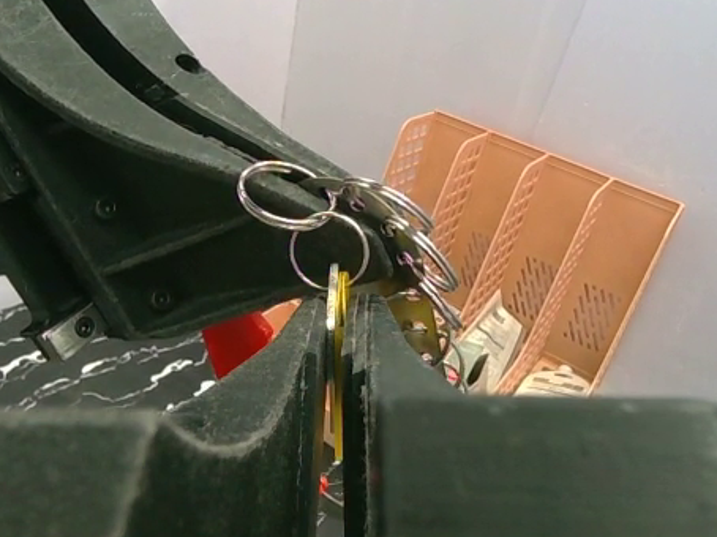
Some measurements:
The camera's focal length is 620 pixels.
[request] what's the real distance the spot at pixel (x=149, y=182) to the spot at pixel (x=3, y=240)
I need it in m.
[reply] 0.043 m
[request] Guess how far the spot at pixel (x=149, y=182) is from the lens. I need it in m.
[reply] 0.163 m
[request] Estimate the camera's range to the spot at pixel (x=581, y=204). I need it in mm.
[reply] 725 mm
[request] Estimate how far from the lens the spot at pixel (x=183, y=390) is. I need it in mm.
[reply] 674 mm
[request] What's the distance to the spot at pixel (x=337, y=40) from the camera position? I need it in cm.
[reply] 89.9 cm
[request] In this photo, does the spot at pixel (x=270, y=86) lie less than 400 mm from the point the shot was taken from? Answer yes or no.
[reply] no
